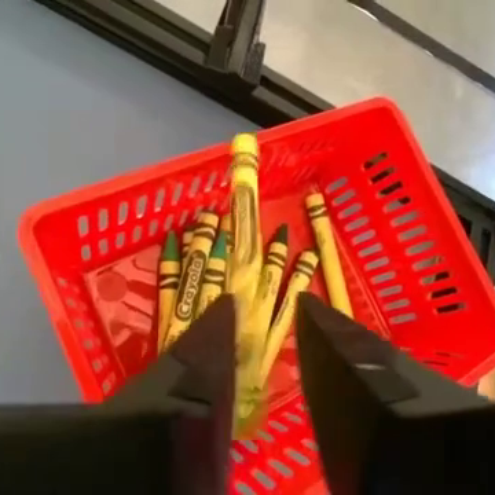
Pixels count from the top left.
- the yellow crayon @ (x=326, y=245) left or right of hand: right
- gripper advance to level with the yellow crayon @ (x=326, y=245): 0.103 metres
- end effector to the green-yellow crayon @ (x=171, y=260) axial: 0.074 metres
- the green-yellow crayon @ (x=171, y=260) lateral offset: left by 0.031 metres
